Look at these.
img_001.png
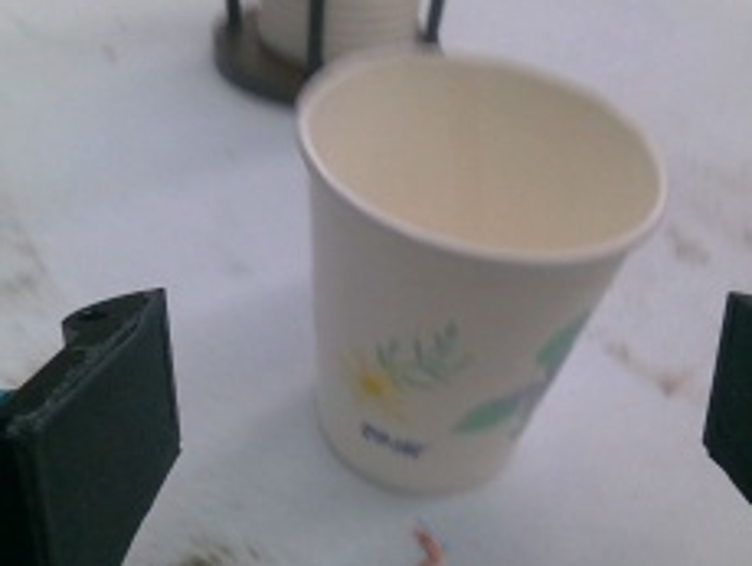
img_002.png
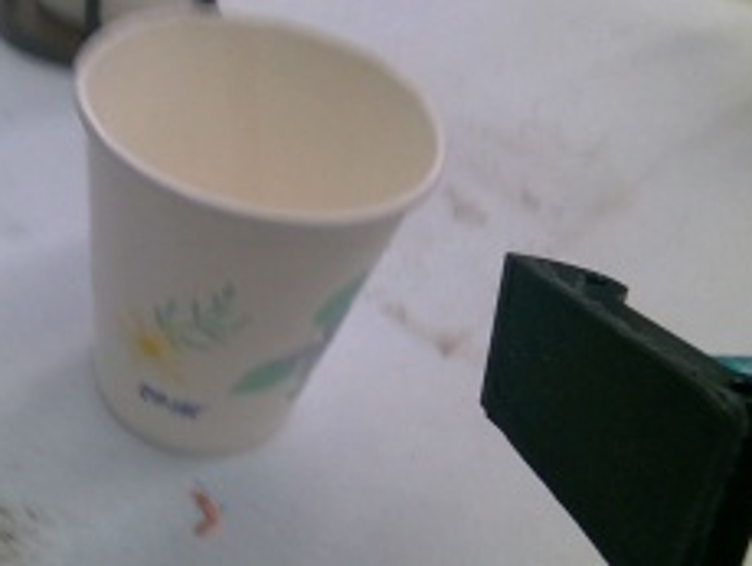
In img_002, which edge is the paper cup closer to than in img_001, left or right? left
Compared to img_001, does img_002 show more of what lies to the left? no
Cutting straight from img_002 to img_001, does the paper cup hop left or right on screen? right
